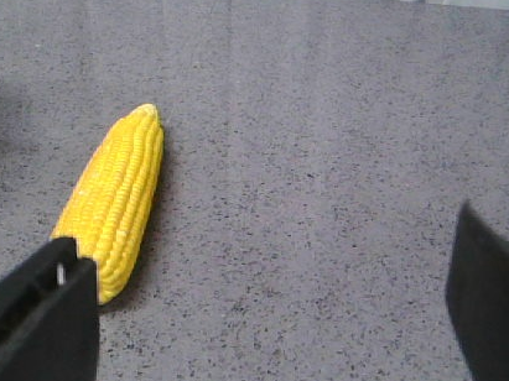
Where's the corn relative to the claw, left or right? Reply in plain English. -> Looks like left.
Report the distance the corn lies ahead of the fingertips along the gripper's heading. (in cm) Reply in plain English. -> Around 23.0 cm forward.
